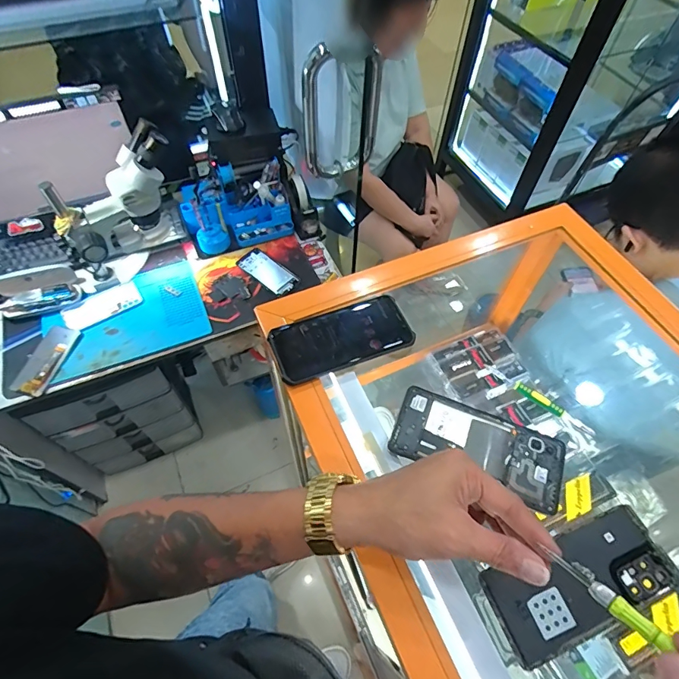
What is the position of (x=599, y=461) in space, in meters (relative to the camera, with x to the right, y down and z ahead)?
(0.540, 0.253, 0.880)

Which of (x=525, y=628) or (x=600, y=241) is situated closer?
(x=525, y=628)

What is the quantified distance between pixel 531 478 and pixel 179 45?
6.097ft

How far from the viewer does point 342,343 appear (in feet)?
1.49

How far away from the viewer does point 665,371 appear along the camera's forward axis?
75.1 centimetres

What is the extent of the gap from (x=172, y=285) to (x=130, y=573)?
2.531 feet

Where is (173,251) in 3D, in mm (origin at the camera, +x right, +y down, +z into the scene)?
(-408, -217, 1041)

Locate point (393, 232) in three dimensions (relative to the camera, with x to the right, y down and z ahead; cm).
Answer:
(18.1, -36.3, 143.2)

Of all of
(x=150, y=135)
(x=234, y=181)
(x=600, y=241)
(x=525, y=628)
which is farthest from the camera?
(x=234, y=181)

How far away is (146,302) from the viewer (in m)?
0.96

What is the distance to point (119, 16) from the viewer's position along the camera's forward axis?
0.94 meters

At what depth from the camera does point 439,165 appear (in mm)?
2244

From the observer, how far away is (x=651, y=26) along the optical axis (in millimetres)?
2013

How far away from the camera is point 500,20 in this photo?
67.27 inches

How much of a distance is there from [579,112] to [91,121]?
2.09 m

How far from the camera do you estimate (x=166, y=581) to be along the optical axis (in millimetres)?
332

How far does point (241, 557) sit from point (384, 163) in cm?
133.0

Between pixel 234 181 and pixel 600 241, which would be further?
pixel 234 181

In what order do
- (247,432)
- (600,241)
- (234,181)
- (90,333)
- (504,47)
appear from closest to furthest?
(600,241)
(90,333)
(234,181)
(247,432)
(504,47)

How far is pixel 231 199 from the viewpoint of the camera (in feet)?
3.44

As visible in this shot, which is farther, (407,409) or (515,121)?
(515,121)

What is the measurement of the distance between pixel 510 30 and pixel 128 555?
2166 millimetres

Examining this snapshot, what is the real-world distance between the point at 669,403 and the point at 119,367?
1.02 metres
